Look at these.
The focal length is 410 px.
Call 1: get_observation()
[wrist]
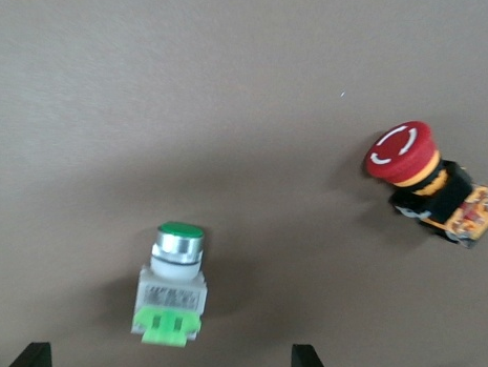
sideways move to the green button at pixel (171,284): Left: 0.4 centimetres.
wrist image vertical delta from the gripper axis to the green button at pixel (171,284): Up: 1.1 centimetres.
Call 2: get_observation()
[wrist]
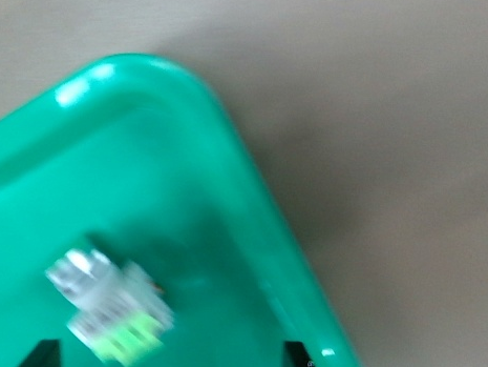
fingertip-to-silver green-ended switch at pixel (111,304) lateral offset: Left: 3.1 centimetres.
